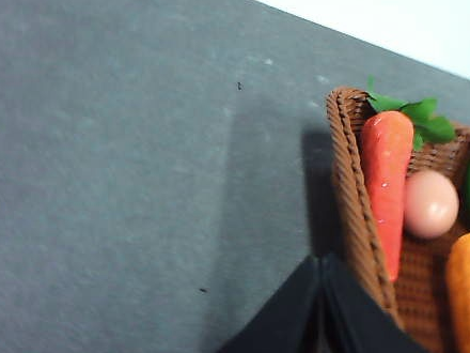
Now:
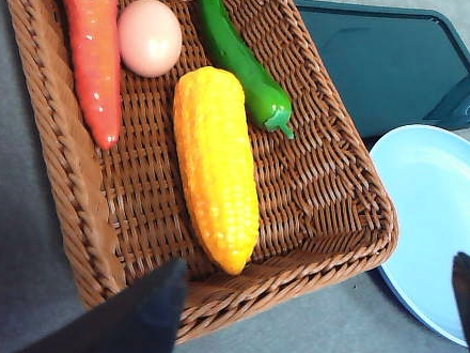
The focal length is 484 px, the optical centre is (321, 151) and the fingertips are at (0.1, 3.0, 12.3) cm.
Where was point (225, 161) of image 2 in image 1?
out of view
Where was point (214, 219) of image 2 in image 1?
out of view
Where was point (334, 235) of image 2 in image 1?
out of view
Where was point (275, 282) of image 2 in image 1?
out of view
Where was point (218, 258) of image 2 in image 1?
out of view
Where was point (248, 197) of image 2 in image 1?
out of view
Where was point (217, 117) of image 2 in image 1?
out of view
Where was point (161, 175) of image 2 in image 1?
[430, 334]
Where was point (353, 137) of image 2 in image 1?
out of view
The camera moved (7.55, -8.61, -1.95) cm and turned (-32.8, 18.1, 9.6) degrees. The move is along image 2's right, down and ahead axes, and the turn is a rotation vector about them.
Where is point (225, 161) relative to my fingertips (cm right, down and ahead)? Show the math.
Match in image 1: out of view, so can't triangulate
Estimated depth: about 29.5 cm
Right of the camera = (x - centre x) * depth / focal length = (225 - 321) * 29.5 / 484 = -5.9 cm
Down from the camera = (y - centre y) * depth / focal length = (161 - 151) * 29.5 / 484 = 0.6 cm
Offset = (right, down, depth) - fingertips = (-5.9, 0.6, 29.5) - (0.1, 3.0, 12.3) = (-6.0, -2.4, 17.2) cm
Between the fingers? no
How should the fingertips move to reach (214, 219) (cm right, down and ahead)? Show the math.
Match in image 1: out of view, so can't triangulate
Estimated depth: about 28.2 cm
Right of the camera = (x - centre x) * depth / focal length = (214 - 321) * 28.2 / 484 = -6.2 cm
Down from the camera = (y - centre y) * depth / focal length = (219 - 151) * 28.2 / 484 = 4.0 cm
Offset = (right, down, depth) - fingertips = (-6.2, 4.0, 28.2) - (0.1, 3.0, 12.3) = (-6.3, 1.0, 15.9) cm
Between the fingers? no
